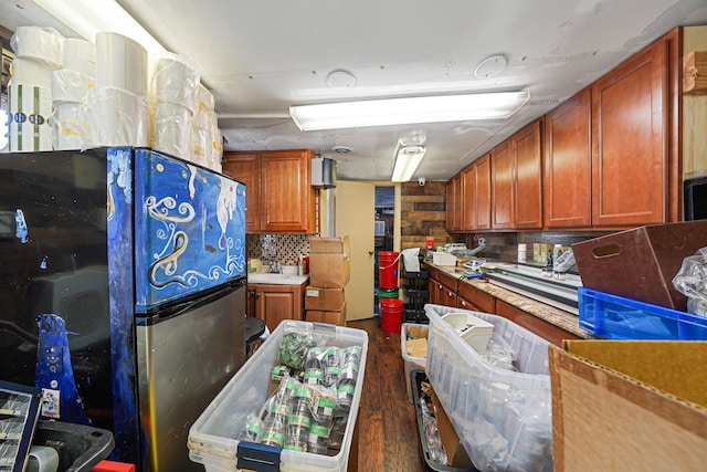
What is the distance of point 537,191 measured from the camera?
6.57ft

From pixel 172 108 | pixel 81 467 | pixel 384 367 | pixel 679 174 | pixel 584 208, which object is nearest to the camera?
pixel 81 467

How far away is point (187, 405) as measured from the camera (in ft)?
2.85

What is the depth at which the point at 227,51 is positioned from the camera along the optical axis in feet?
4.13

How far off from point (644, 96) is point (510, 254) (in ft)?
7.03

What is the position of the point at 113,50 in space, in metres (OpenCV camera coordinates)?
(-0.82, -0.63, 0.79)

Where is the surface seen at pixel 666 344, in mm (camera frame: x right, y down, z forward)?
(547, 189, 408)

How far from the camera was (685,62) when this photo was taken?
1.08 m

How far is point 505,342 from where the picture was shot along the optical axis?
119cm

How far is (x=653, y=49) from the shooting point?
1.17 metres

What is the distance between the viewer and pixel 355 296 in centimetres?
390

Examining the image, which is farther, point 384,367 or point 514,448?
point 384,367

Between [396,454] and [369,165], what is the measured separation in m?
2.97

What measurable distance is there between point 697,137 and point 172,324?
236 centimetres

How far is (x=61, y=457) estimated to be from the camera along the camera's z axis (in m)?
0.57

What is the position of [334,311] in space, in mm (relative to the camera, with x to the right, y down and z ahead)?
(-217, 842, 2619)

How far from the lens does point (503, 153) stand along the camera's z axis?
2465 mm

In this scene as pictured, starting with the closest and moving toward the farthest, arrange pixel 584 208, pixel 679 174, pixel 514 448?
pixel 514 448 → pixel 679 174 → pixel 584 208

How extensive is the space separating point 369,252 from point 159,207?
133 inches

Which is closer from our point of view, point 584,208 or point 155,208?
point 155,208

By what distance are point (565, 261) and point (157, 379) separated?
2544 millimetres

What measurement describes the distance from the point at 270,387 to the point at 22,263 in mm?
953
